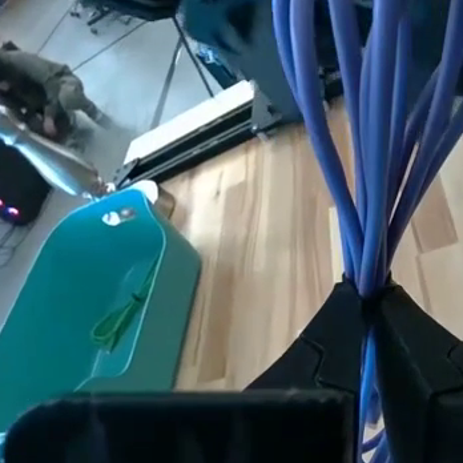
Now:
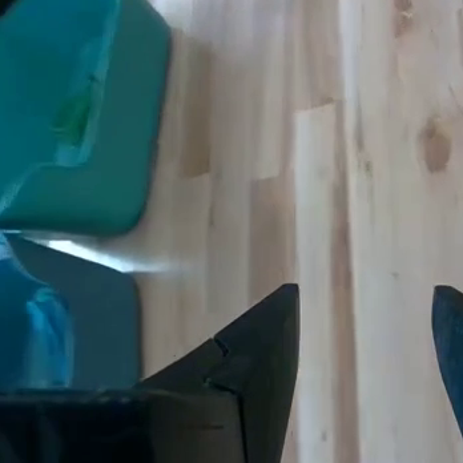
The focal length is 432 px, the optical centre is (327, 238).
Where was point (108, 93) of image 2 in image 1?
[150, 314]
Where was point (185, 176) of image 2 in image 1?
[204, 379]
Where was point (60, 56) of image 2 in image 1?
[110, 276]
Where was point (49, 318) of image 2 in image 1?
out of view
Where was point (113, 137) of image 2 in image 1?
[150, 349]
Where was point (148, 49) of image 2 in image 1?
[183, 276]
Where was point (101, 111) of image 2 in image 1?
[144, 328]
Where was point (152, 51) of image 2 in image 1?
[186, 276]
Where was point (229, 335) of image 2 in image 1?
on the gripper
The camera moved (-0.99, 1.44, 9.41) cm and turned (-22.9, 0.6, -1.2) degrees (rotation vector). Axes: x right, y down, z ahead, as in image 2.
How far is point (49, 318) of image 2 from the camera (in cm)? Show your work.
In image 1: out of view, so can't triangulate
Estimated depth ≈ 30.5 cm
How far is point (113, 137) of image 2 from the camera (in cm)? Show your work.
In image 1: (150, 349)
Lens distortion: small
Corrected for the turn = (150, 349) rotated by (22.9, -0.6, 1.2) degrees = (148, 170)
Shift in x = 148 - 113 = 35 px
Pixels from centre = 148 - 327 = -179 px
Depth = (focal length * move right - pixels from centre * move ahead) / shift = (432 * (-0.99) - (-179) * 9.41) / 35 = (-427.68 - (-1684.39)) / 35 = 1256.71 / 35 = 35.9 cm
